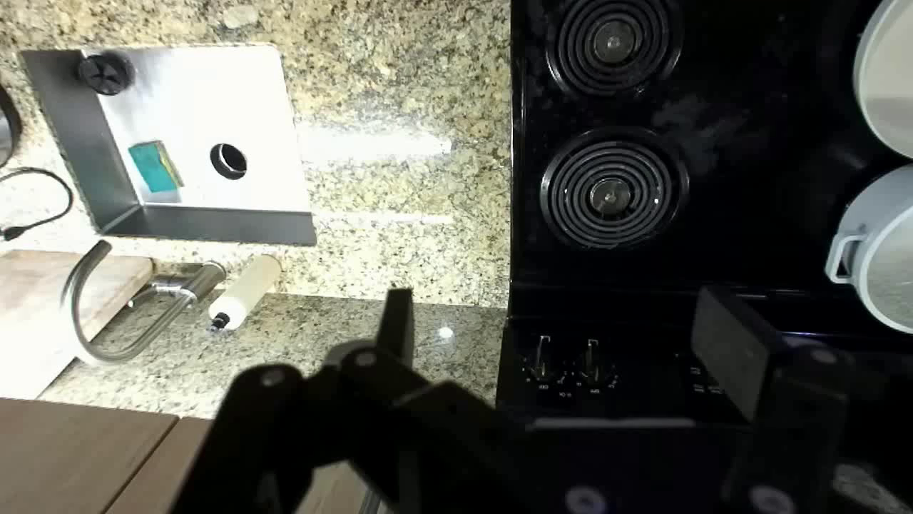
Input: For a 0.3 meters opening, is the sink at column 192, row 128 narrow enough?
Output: Nope
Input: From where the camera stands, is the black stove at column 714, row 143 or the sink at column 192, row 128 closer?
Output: black stove
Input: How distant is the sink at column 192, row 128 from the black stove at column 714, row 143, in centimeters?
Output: 88.0
